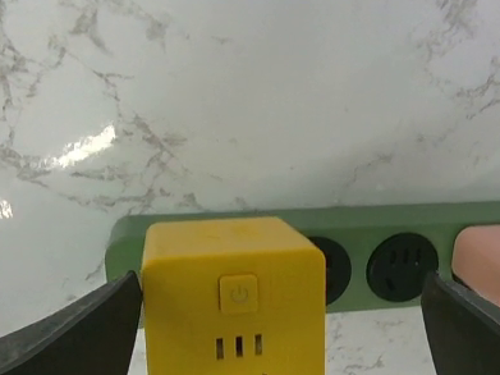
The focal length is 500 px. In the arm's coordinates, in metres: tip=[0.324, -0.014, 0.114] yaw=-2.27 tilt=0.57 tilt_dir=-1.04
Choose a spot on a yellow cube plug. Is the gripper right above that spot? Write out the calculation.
Yellow cube plug: pixel (233, 288)
Spot straight below the gripper: (272, 271)
Error right in the image ≈ -0.012 m
Error up in the image ≈ -0.004 m
Image right, in the arm's axes = (cos(yaw), sin(yaw)) = (cos(-2.27), sin(-2.27)) = (-0.644, -0.765)
Image up, in the arm's axes = (-sin(yaw), cos(yaw)) = (0.765, -0.644)
Move = error right × image right + error up × image up = -0.012 × (-0.644, -0.765) + (-0.004) × (0.765, -0.644) = (0.005, 0.012) m
New position = tip + move = (0.324, -0.014) + (0.005, 0.012) = (0.329, -0.002) m
Distance to move = √(0.005² + 0.012²) = 0.013 m
Lined up (within 0.02 m)? 0.013 < 0.02, so yes
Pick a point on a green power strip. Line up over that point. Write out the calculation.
Green power strip: pixel (361, 228)
Spot straight below the gripper: (272, 271)
Error right in the image ≈ 0.054 m
Error up in the image ≈ -0.012 m (measured in the arm's xy plane; from this camera angle, the point appears above the landing spot)
Image right, in the arm's axes = (cos(yaw), sin(yaw)) = (cos(-2.27), sin(-2.27)) = (-0.644, -0.765)
Image up, in the arm's axes = (-sin(yaw), cos(yaw)) = (0.765, -0.644)
Move = error right × image right + error up × image up = 0.054 × (-0.644, -0.765) + (-0.012) × (0.765, -0.644) = (-0.044, -0.034) m
New position = tip + move = (0.324, -0.014) + (-0.044, -0.034) = (0.280, -0.048) m
Distance to move = √((-0.044)² + (-0.034)²) = 0.056 m
Already lined up (within 0.02 m)? 0.056 ≥ 0.02, so no
